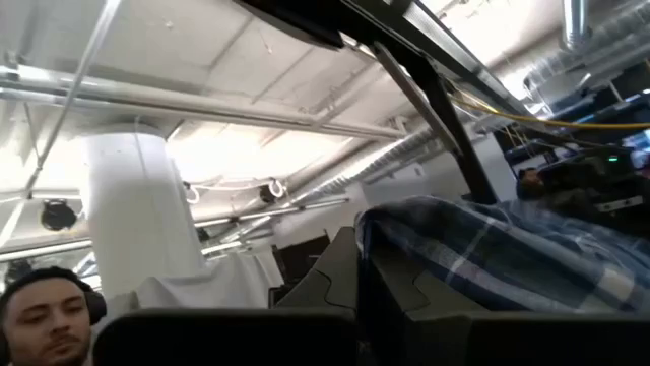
**The spot at pixel (537, 277): more than 0.05 meters from the lens or not? Return JSON.**
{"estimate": true}

**Give the depth of the spot at pixel (126, 29) relative to the camera. Measure in m. Return JSON.**
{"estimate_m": 1.97}

**Tell me the distance from the viewpoint to the spot at pixel (58, 58). Measure in m. Return JSON.**
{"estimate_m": 1.84}

**What's the camera's distance to the spot at pixel (223, 48), in m? Return JSON.**
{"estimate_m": 2.40}

**Which of the spot at pixel (45, 19) and the spot at pixel (98, 107) is at the greater distance from the camera? Return JSON.**
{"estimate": "spot at pixel (98, 107)"}

**How much distance separates the camera from the spot at pixel (59, 87), in m? Return JSON.**
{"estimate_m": 1.88}

**How far is the spot at pixel (58, 58) from the spot at pixel (223, 48), in m? Return JSON.**
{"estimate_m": 0.99}

